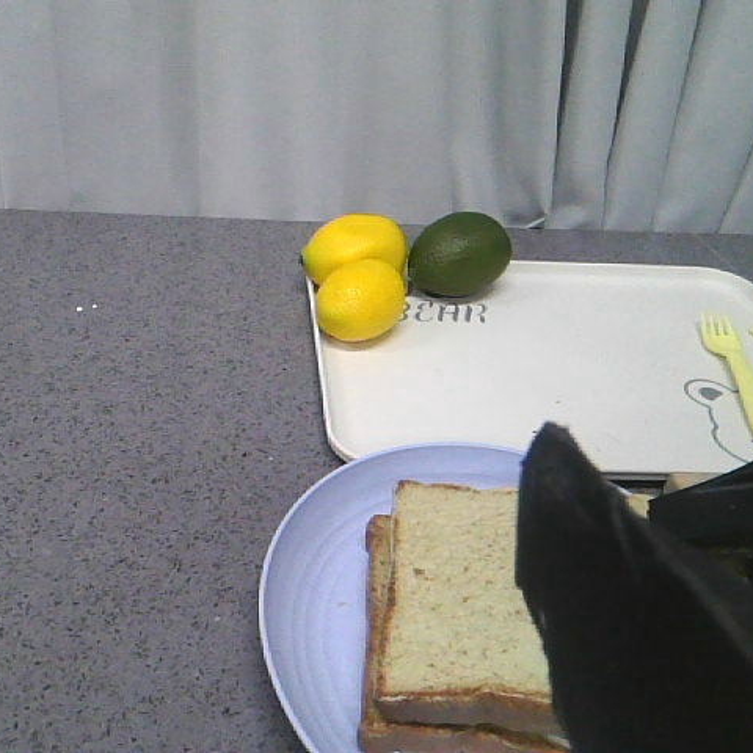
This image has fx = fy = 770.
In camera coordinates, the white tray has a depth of fifty-seven centimetres.
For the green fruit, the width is eight centimetres.
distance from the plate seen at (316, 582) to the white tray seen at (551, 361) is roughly twenty-eight centimetres
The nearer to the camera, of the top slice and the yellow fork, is the top slice.
